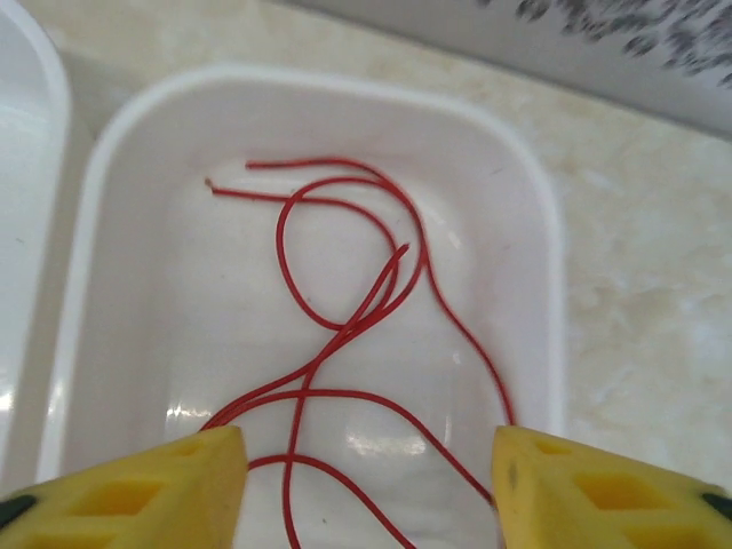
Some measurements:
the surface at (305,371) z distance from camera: 20 cm.
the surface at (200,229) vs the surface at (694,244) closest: The surface at (200,229).
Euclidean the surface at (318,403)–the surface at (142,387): 7 cm.
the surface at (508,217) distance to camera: 19 cm.
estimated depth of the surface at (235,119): 17 cm.
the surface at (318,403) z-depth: 20 cm.
